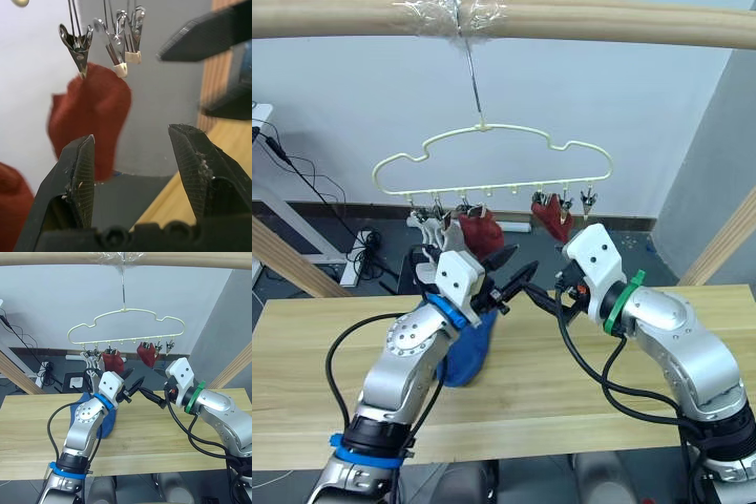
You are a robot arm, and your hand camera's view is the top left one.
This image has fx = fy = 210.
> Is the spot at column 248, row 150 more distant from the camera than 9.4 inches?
Yes.
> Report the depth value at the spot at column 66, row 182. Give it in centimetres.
6.6
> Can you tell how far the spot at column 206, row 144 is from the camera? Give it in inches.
3.0
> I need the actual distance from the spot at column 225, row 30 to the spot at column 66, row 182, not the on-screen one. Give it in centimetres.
13.4
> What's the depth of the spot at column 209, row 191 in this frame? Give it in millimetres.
66
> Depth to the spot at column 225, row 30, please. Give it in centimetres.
13.4
